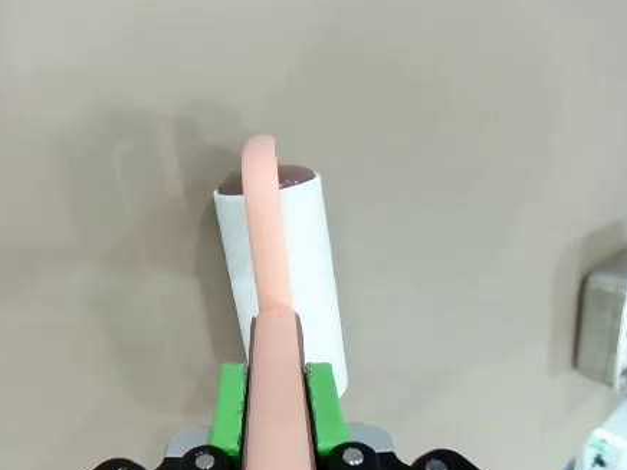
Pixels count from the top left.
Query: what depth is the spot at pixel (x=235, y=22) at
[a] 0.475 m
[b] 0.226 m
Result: [b]
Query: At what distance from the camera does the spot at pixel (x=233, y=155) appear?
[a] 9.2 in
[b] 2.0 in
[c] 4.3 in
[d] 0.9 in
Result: [a]
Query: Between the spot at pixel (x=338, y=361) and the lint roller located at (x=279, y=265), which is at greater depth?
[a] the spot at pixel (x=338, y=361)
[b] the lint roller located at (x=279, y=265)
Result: [a]
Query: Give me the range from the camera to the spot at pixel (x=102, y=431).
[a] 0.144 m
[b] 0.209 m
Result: [b]
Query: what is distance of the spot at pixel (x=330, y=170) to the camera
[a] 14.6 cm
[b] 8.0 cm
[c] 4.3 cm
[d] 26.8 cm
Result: [d]
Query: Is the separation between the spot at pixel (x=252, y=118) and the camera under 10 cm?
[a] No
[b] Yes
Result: [a]
